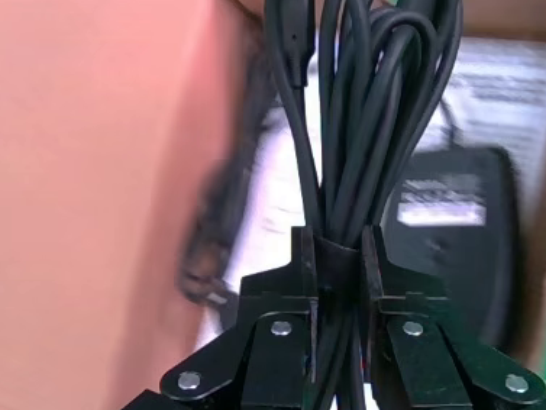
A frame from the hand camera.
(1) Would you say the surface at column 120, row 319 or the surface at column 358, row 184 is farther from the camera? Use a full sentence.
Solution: Seen from the camera, of the surface at column 120, row 319 and the surface at column 358, row 184 the further one is the surface at column 120, row 319.
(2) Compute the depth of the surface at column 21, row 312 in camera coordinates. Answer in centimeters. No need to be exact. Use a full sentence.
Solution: From the lens, the surface at column 21, row 312 is about 34 cm away.
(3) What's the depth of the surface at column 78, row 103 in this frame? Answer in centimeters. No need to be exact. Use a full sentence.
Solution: The camera is separated from the surface at column 78, row 103 by 35 cm.
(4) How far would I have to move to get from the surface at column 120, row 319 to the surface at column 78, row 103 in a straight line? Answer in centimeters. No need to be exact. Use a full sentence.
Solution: Measured point to point, the surface at column 120, row 319 and the surface at column 78, row 103 are 12 cm apart.
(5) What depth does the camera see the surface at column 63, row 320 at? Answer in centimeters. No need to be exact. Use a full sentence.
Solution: Along the camera's viewing axis, the surface at column 63, row 320 is 33 cm out.
